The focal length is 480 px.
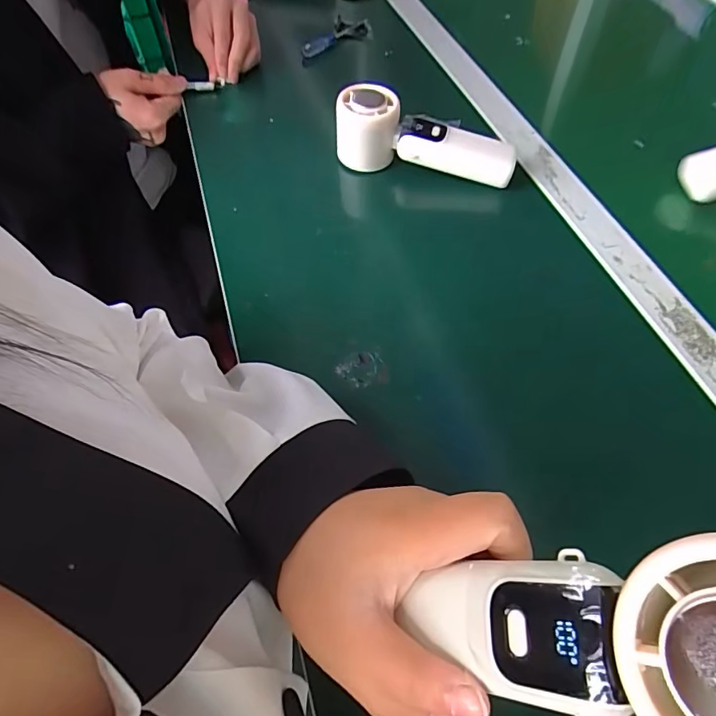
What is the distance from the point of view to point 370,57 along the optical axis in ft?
2.022

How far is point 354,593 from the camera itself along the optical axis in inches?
6.93

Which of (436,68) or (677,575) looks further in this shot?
(436,68)

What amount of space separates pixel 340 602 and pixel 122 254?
0.575m

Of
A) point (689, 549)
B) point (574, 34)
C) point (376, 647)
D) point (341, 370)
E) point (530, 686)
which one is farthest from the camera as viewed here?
point (574, 34)

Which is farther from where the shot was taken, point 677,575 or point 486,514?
point 486,514

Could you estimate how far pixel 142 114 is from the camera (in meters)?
0.519

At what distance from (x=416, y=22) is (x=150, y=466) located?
691mm

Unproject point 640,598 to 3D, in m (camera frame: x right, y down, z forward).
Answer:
(0.071, 0.061, 0.117)

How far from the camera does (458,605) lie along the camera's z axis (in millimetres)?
169

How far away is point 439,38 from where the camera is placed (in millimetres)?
642

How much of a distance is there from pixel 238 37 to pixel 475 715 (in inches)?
25.16

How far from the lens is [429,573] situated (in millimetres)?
184

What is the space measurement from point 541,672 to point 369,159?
43.5 centimetres

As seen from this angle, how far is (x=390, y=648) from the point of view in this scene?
0.168 m

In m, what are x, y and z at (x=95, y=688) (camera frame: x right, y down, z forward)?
(-0.086, 0.109, 0.155)

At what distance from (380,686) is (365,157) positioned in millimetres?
423

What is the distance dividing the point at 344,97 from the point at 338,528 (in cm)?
39.1

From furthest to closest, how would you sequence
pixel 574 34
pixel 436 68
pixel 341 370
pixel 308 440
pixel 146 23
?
pixel 574 34, pixel 146 23, pixel 436 68, pixel 341 370, pixel 308 440

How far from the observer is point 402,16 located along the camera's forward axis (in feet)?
2.173

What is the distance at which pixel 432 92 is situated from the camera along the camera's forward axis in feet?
1.980

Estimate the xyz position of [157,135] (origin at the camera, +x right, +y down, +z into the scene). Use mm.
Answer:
(-219, -242, 534)

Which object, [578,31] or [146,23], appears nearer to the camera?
[146,23]
